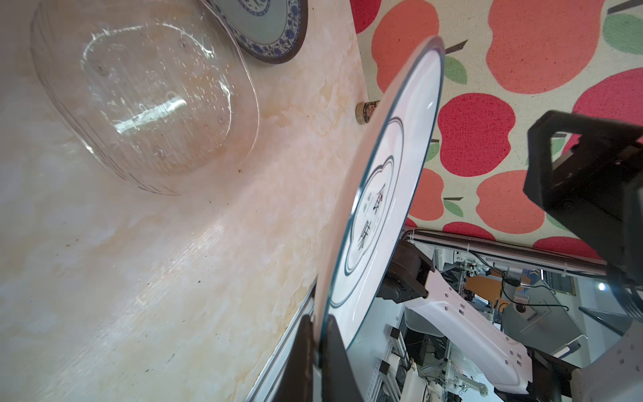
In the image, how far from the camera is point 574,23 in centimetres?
32.2

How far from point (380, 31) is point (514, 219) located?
51.5 centimetres

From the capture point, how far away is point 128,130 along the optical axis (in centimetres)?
17.0

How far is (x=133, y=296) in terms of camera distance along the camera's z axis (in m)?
0.183

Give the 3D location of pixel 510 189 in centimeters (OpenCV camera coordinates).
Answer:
(43.7, -1.7, 50.6)

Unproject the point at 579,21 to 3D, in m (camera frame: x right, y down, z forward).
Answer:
(0.372, -0.233, 0.319)

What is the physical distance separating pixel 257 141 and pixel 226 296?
0.168m

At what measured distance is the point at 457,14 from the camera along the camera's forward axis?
37.9 cm

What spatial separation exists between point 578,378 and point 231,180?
52.5cm

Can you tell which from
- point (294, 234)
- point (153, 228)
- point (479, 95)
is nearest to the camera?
point (153, 228)

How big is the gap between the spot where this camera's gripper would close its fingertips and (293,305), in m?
0.270

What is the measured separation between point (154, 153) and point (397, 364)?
2.966ft

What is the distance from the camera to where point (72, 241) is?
6.03 inches

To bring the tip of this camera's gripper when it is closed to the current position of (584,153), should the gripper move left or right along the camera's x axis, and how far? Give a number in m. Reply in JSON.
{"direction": "right", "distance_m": 0.169}

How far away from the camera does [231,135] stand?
0.775ft

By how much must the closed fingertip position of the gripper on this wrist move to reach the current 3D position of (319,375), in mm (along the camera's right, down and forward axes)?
(1, 4, -22)

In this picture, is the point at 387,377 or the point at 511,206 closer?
the point at 511,206

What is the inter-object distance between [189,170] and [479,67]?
497 millimetres

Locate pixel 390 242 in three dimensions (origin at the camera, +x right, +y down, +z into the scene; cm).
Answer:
(5.7, 3.3, 17.5)

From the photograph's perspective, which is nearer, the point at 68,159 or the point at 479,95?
the point at 68,159

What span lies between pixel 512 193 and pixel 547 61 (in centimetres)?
25.8

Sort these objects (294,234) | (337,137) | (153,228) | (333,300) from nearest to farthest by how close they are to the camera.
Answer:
(333,300)
(153,228)
(294,234)
(337,137)

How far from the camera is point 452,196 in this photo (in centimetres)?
59.3

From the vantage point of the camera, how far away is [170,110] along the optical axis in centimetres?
19.1

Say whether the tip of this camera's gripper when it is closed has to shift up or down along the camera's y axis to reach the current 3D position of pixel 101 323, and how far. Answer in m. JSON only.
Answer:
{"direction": "down", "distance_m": 0.039}

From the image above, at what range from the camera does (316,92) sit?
33.9 centimetres

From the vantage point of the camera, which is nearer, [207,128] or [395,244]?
[395,244]
